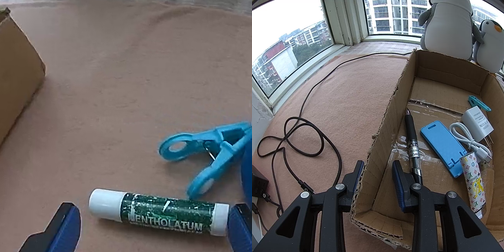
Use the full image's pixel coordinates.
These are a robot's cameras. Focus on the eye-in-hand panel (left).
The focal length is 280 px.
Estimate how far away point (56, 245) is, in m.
0.085
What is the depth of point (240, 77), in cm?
17.6
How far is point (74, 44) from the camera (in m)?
0.232
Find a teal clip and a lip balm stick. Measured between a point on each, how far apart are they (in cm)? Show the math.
Teal clip: pixel (217, 174), depth ≈ 13.5 cm
Lip balm stick: pixel (158, 212), depth ≈ 12.8 cm
Offset in the image plane ≈ 3.4 cm
Depth offset = 13.5 - 12.8 = 0.7 cm
Distance = √(offset in the image plane² + depth offset²) = √(3.4² + 0.7²) = 3.5 cm
